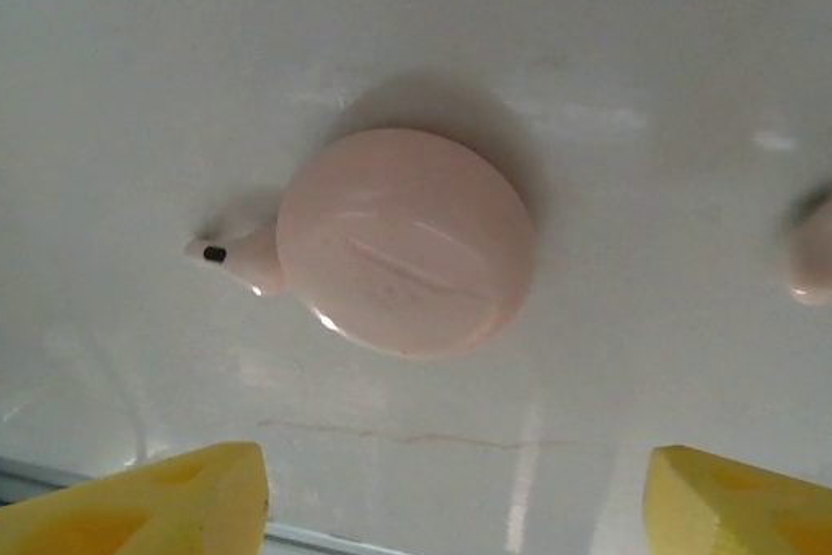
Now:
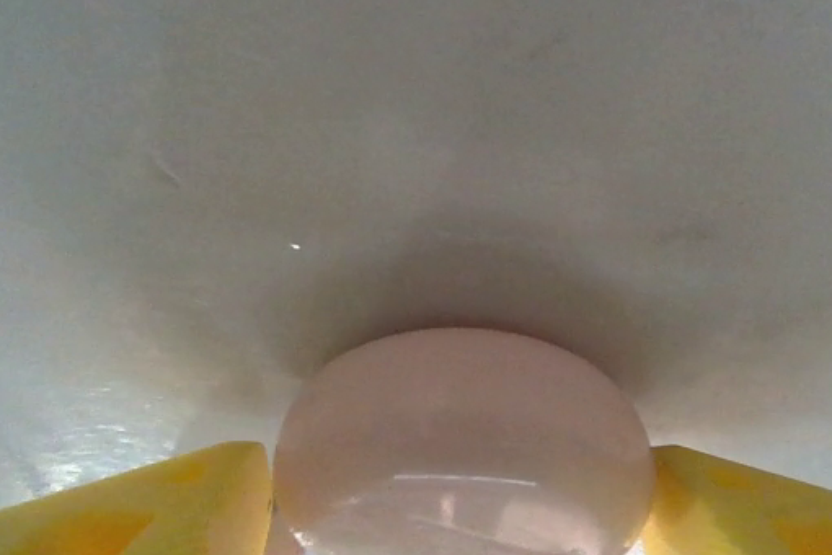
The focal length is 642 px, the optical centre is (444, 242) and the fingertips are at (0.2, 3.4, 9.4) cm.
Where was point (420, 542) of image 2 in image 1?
[357, 274]
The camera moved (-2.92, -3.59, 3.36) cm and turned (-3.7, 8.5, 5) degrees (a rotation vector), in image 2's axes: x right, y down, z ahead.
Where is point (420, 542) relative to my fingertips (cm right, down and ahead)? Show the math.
Same point in image 1: (357, 274)
Lens distortion: small
With the camera's turn undone = (357, 274) rotated by (3.7, -8.5, -5) degrees = (259, 245)
Shift in y = 245 - 542 = -297 px
Pixels from centre = 245 - 242 = 3 px
Depth = (focal length * move down - pixels from centre * move ahead) / shift = (642 * (-3.59) - 3 * 3.36) / (-297) = (-2304.78 - 10.08) / (-297) = -2314.86 / (-297) = 7.8 cm
Right of the camera = (x - centre x) * depth / focal length = (420 - 444) * 7.8 / 642 = -0.3 cm
Down from the camera = (y - centre y) * depth / focal length = (542 - 242) * 7.8 / 642 = 3.6 cm
Offset = (right, down, depth) - fingertips = (-0.3, 3.6, 7.8) - (0.2, 3.4, 9.4) = (-0.5, 0.2, -1.6) cm
Is that point where the fingertips would close? yes
